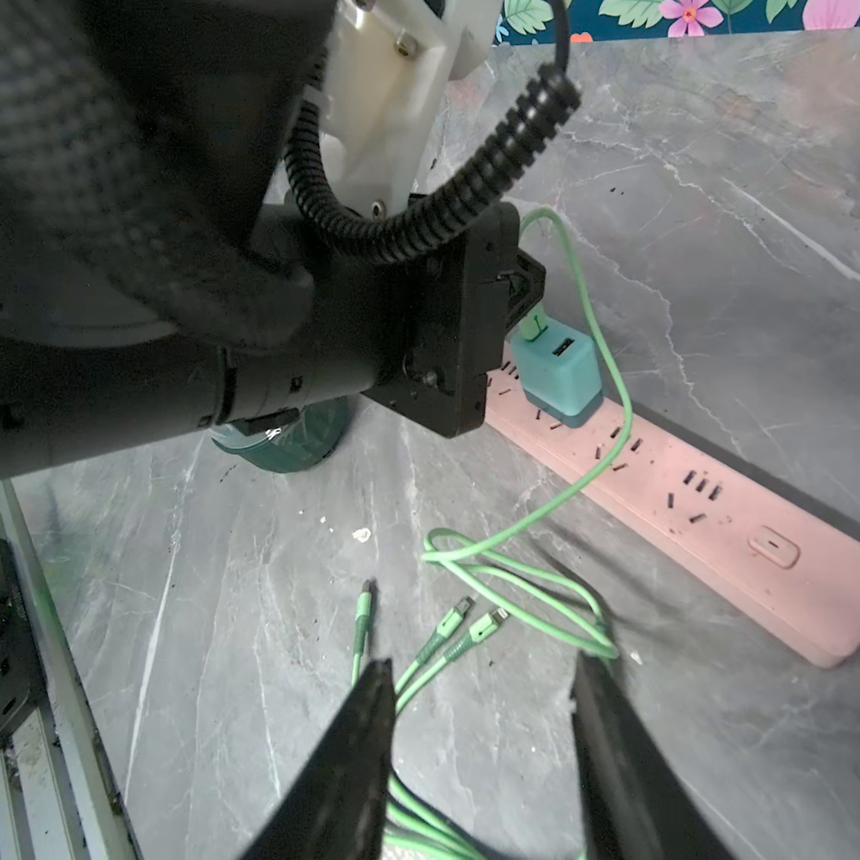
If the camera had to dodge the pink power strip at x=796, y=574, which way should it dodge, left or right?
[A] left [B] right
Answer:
A
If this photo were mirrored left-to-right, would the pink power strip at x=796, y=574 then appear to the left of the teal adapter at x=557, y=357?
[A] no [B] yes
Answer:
B
